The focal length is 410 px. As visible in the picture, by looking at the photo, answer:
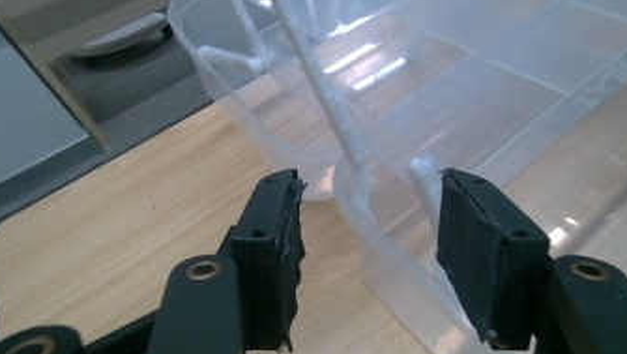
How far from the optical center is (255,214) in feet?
0.27

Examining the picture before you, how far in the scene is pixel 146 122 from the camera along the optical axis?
144.3cm

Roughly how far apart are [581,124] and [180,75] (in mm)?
1503

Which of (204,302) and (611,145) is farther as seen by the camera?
(611,145)

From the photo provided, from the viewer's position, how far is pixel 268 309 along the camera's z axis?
76 millimetres

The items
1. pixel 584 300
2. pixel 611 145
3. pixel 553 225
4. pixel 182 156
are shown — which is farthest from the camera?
pixel 182 156

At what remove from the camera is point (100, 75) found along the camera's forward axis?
1.70 m

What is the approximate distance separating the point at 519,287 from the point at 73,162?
1505 millimetres

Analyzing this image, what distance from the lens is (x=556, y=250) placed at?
0.27 metres

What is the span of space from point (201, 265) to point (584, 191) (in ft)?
1.05

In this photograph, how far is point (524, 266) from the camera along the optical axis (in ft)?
0.23

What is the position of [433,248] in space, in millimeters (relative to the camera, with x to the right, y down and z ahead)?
(87, 52, 291)

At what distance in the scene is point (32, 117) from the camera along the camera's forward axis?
1.20m

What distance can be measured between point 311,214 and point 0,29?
1.15m

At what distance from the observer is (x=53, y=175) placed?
4.296 ft

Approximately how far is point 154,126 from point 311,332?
51.40 inches

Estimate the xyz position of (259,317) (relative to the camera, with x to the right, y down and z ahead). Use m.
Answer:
(-0.010, 0.027, 0.077)

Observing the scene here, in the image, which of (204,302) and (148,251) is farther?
(148,251)

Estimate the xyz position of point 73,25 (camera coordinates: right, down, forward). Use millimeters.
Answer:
(-677, -429, 1170)

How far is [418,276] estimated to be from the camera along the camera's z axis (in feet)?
0.58

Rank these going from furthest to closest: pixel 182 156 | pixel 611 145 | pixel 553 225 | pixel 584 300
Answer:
pixel 182 156 > pixel 611 145 > pixel 553 225 > pixel 584 300

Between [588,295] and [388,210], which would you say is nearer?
[588,295]

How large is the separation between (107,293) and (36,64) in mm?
1106
